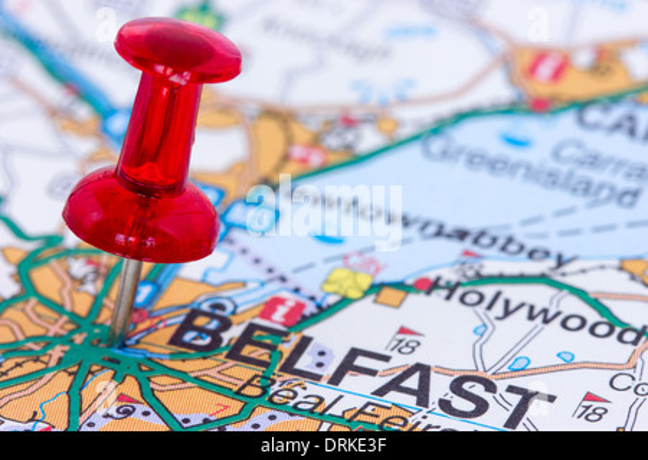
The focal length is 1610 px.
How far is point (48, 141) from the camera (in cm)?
12.1
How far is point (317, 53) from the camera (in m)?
0.132
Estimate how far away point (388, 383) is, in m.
0.099
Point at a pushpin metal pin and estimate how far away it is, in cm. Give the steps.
Position in the image: (156, 158)
Edges: (113, 345), (185, 23)
Size in the image = √((185 - 113)² + (345 - 23)²) = 330 px
Real size ≈ 1.9 cm
Depth = focal length · real size / size in the image = 1610 · 1.9 / 330 = 9.3 cm
